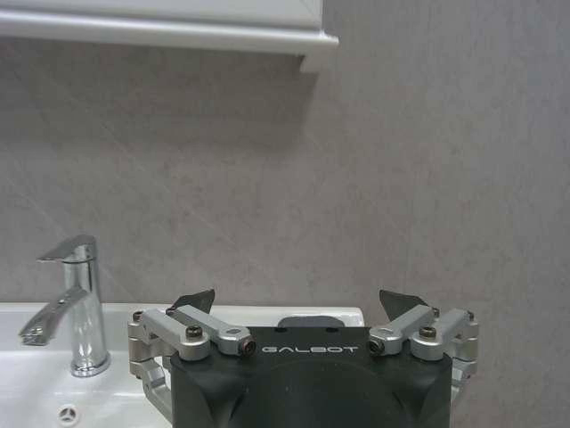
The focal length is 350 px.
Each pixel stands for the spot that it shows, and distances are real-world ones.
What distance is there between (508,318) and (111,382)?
64.1 centimetres

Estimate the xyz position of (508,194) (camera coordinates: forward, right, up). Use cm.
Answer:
(55.6, 37.3, 3.5)

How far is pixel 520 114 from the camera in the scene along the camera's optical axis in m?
0.530

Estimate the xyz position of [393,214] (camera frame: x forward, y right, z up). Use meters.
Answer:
(0.551, 0.181, 0.003)

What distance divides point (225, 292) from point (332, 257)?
18.0 centimetres

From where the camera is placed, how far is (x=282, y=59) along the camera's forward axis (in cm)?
49.2

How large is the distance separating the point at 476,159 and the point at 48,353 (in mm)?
716

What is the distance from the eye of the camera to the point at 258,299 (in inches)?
21.99

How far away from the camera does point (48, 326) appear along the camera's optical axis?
36.6cm

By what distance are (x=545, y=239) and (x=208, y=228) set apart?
557mm

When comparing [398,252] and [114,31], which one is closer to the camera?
[114,31]

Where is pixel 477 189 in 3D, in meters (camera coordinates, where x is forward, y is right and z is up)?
(0.552, 0.319, 0.043)

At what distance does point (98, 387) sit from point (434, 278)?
527 mm

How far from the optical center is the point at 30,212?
1.669 feet

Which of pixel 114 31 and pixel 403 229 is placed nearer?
pixel 114 31

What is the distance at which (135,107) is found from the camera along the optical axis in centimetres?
49.2

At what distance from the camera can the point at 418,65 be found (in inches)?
19.92

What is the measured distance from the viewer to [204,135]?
1.660ft

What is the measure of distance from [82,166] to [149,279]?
0.195 metres

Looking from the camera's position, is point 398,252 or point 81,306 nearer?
point 81,306

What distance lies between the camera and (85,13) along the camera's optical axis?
0.376 metres
